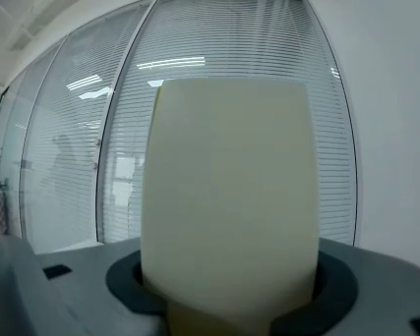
The surface at column 187, row 190 appears at a camera distance of 0.063 m.
The surface at column 312, row 86 appears at a camera distance of 0.500 m.
The surface at column 139, row 39 appears at a camera distance of 0.688 m.
The cream foam slab at column 229, row 185 appears at a camera distance of 0.061 m.
The surface at column 329, row 132 appears at a camera distance of 0.474 m.
The surface at column 103, row 51 appears at a camera distance of 0.734 m.
The depth of the surface at column 322, row 112 is 0.485 m.
In the real scene, the surface at column 139, row 39 and the cream foam slab at column 229, row 185 are separated by 1.104 m, point to point.
